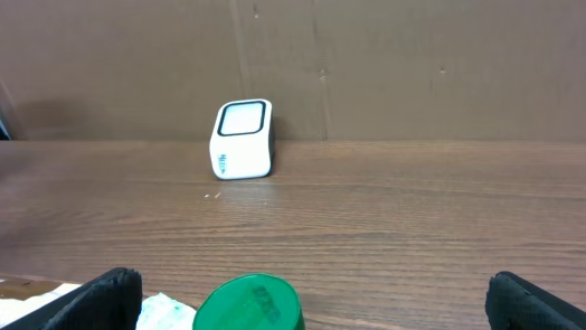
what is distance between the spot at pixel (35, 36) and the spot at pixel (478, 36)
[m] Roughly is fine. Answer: 0.85 m
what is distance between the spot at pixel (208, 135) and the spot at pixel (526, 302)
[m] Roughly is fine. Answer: 0.71 m
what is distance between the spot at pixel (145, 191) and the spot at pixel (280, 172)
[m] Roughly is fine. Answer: 0.21 m
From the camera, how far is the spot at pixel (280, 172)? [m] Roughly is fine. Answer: 0.56 m
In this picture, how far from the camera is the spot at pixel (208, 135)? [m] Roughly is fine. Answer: 0.74 m
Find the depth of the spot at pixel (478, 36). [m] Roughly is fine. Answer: 0.50 m
